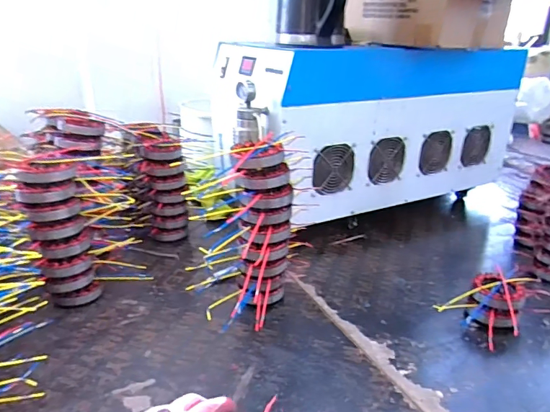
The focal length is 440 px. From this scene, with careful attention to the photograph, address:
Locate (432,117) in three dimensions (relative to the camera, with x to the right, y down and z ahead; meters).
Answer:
(0.380, -0.214, 1.074)

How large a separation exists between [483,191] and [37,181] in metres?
1.304

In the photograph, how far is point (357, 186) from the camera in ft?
3.373

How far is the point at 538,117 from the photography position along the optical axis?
2.070 m

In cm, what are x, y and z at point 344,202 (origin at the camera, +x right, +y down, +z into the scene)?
(16.2, -0.8, 102.6)

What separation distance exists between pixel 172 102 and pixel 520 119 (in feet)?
5.268

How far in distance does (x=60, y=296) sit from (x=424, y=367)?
61.3 centimetres

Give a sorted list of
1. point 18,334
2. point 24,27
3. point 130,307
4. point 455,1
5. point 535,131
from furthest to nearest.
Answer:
1. point 535,131
2. point 24,27
3. point 455,1
4. point 130,307
5. point 18,334

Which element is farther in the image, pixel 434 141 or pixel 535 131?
pixel 535 131

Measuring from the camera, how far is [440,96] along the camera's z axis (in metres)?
1.059

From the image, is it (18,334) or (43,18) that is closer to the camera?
(18,334)

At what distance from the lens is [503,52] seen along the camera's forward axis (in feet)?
3.665

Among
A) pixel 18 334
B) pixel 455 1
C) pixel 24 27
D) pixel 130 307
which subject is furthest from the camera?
pixel 24 27

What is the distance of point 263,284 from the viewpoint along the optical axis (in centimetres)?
74.5

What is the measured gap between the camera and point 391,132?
3.364 ft

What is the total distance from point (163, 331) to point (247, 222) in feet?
0.734

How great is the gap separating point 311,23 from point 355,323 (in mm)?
588

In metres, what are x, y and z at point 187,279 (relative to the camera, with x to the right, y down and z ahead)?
(-0.172, 0.145, 0.875)

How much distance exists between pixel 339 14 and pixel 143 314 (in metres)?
0.677

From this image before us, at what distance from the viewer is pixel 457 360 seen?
0.678 m

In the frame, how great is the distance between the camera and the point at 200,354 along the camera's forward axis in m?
0.672

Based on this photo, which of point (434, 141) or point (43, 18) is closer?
point (434, 141)

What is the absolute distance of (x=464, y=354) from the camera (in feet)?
2.269
